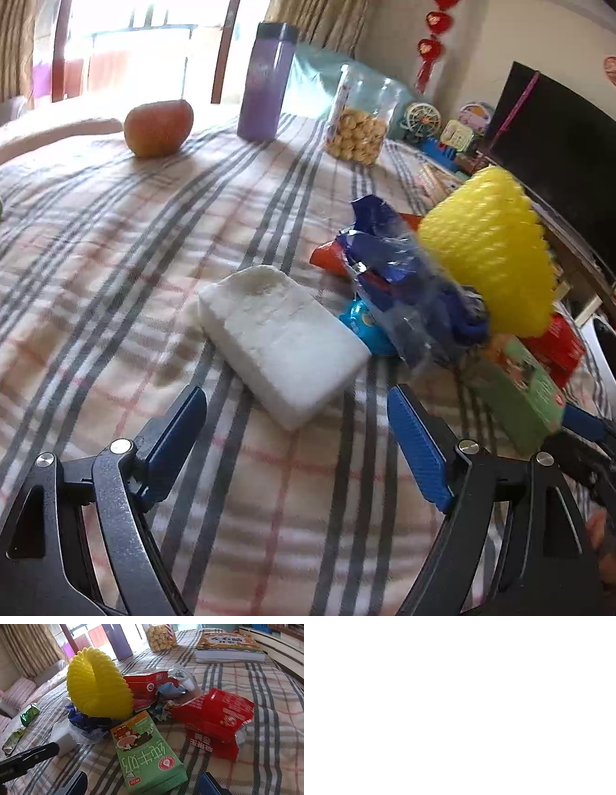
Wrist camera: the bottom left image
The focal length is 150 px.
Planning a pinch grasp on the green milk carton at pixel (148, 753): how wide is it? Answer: around 4.7 cm
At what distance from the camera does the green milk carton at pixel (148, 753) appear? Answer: around 12.8 cm
